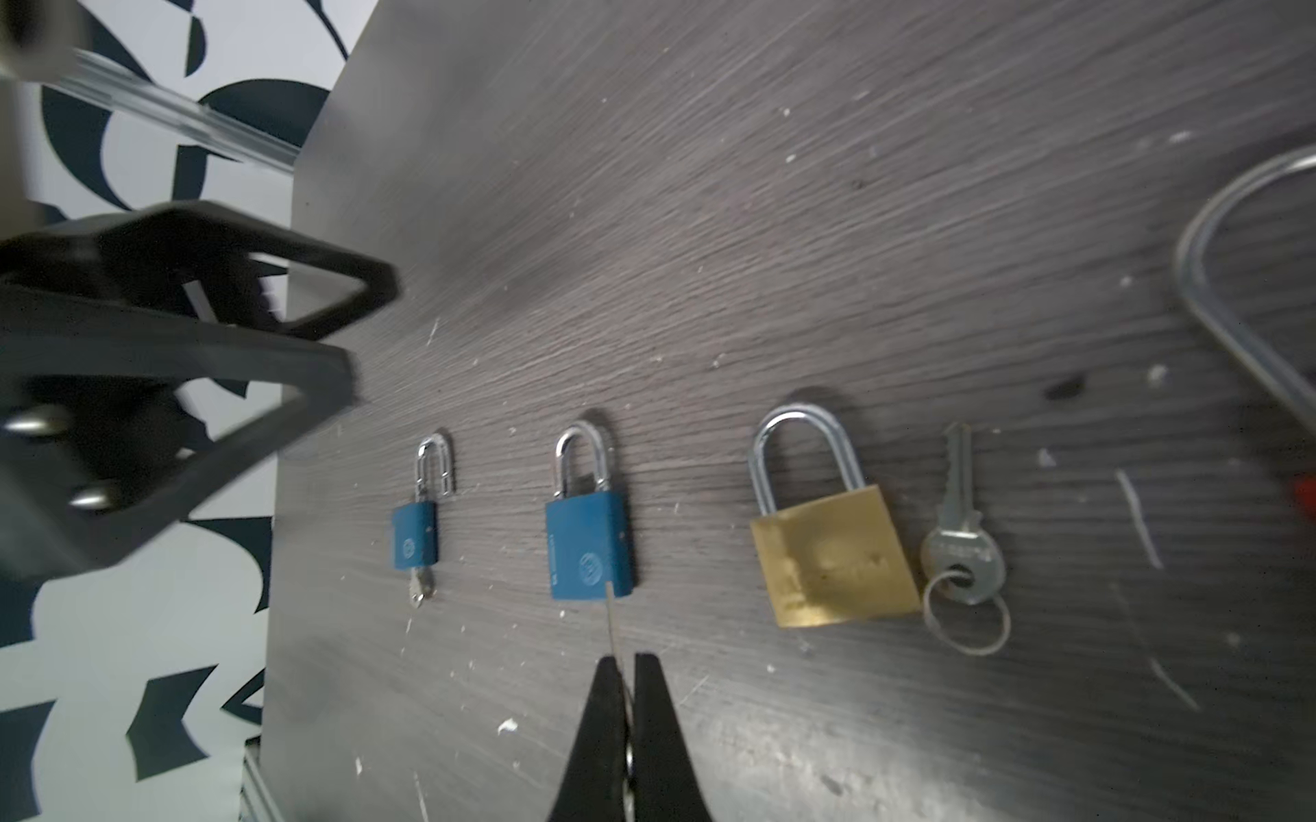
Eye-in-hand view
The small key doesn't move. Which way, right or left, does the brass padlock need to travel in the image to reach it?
left
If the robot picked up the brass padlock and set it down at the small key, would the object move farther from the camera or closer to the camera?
farther
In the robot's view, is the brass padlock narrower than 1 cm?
no
